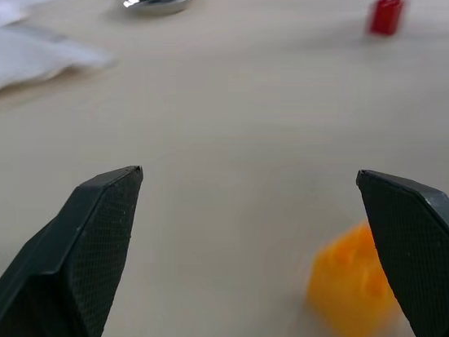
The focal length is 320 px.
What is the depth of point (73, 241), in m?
0.061
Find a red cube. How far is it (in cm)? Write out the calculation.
Location: (386, 11)
Edge pixels: (371, 12), (399, 17)
Apparent size = √((399 - 371)² + (17 - 12)²) = 28 px
True size ≈ 3.2 cm
Depth = focal length · true size / apparent size = 320 · 3.2 / 28 = 36.6 cm
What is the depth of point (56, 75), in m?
0.370
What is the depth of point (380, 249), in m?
0.087
